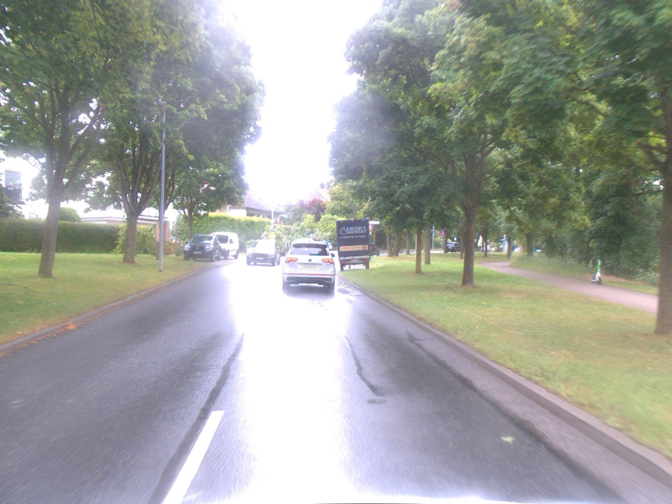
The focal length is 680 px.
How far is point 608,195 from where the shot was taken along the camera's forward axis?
3156cm

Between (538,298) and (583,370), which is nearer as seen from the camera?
(583,370)

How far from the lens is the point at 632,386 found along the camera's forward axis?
21.8ft

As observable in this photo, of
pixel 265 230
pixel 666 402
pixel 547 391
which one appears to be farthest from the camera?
pixel 265 230

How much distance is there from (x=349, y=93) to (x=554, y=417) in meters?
16.3

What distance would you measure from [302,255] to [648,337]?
1355cm

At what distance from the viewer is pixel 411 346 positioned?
1090cm

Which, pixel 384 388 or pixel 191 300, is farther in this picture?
pixel 191 300

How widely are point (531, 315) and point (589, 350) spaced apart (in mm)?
4727

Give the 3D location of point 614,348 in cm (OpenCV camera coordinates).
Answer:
(387, 128, 929)

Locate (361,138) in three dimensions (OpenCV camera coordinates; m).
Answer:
(0.90, -3.80, 23.82)

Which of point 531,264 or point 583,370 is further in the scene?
point 531,264

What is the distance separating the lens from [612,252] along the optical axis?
32.6 m

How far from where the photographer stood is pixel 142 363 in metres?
9.03

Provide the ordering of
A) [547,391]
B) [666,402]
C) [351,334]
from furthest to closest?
1. [351,334]
2. [547,391]
3. [666,402]

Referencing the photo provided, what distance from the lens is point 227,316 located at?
49.0 ft

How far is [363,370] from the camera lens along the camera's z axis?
339 inches

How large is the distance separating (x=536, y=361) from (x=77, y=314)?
9.22 m

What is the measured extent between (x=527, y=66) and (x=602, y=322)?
242 inches

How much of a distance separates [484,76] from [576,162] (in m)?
11.4

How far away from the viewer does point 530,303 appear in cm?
1672

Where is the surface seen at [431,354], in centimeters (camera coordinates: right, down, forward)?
(139, 142, 986)

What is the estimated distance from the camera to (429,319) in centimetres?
1333
